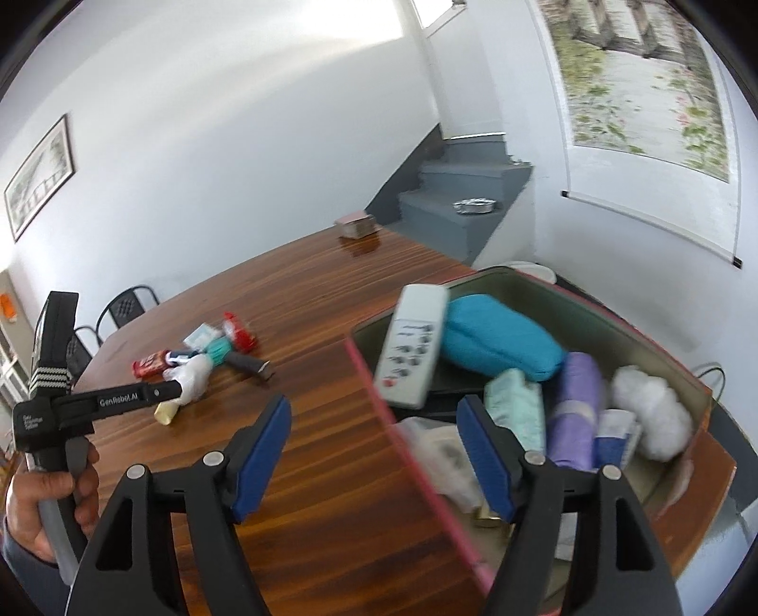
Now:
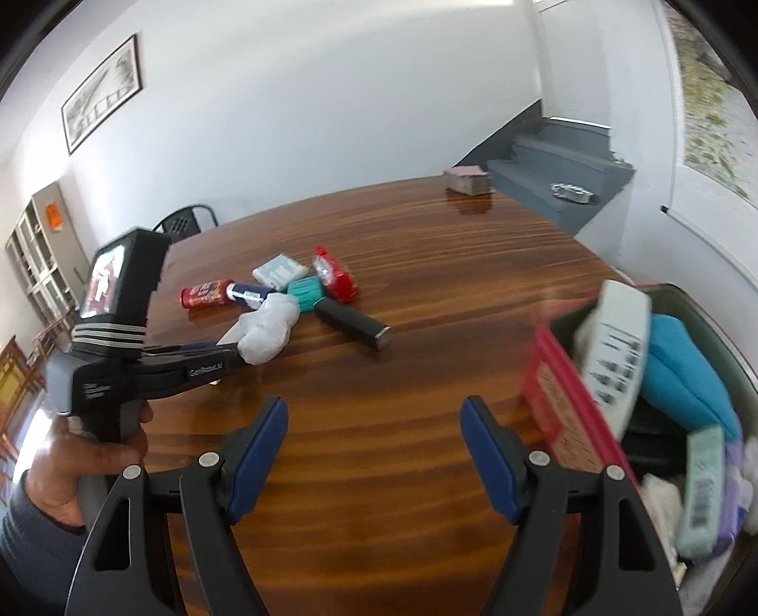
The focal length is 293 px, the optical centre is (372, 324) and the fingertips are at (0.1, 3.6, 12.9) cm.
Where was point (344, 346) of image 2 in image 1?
[244, 382]
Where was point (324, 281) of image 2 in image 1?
[230, 339]
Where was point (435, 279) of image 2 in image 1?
[312, 319]
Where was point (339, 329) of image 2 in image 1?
[241, 371]
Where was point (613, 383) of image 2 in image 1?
[407, 360]
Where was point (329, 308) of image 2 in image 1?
[233, 358]
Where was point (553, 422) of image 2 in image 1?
[372, 399]
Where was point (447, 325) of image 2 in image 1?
[315, 351]
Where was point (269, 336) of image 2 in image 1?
[191, 383]
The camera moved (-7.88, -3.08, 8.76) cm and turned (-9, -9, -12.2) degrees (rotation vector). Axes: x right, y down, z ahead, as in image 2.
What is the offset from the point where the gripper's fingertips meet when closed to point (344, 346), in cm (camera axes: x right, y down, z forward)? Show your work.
Same point in image 1: (244, 382)
Lens distortion: too large to triangulate
Depth by eye ≈ 25.2 cm
Right of the camera = (x − centre x) × depth / focal length = (344 − 372) × 25.2 / 293 = -2.4 cm
Down from the camera = (y − centre y) × depth / focal length = (346 − 324) × 25.2 / 293 = 1.9 cm
Offset = (right, down, depth) − fingertips = (-2.4, 1.9, 25.2) − (0.1, 3.6, 12.9) = (-2.5, -1.7, 12.3) cm
If I closed now, would that point be between the fingertips? no
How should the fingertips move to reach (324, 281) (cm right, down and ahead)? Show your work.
Same point in image 1: (230, 339)
Lens distortion: too large to triangulate
Depth by eye ≈ 30.7 cm
Right of the camera ≈ -5.2 cm
Down from the camera ≈ -4.6 cm
Offset = (right, down, depth) − fingertips = (-5.2, -4.6, 30.7) − (0.1, 3.6, 12.9) = (-5.3, -8.2, 17.8) cm
If I closed now, would that point be between the fingertips? no
